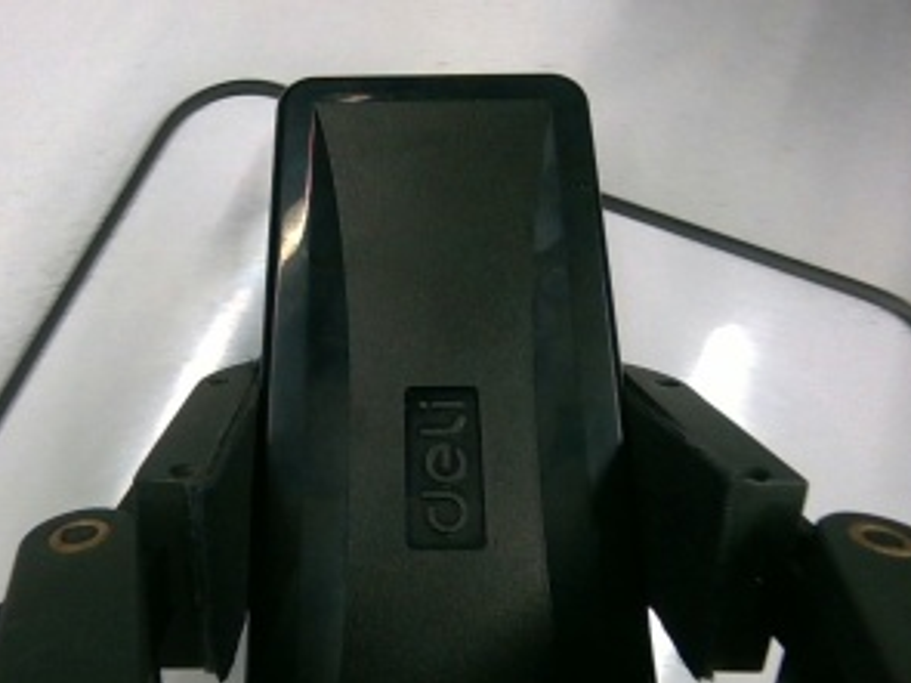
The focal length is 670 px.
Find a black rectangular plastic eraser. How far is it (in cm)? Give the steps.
Position in the image: (446, 610)
Endpoints: (267, 407), (616, 407)
Size in pixels = 616 - 267 = 349 px
True size ≈ 4.3 cm
Distance = focal length · true size / size in pixels = 670 · 4.3 / 349 = 8.3 cm
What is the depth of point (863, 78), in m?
0.147
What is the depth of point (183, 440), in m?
0.075
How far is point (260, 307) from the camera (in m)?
0.129
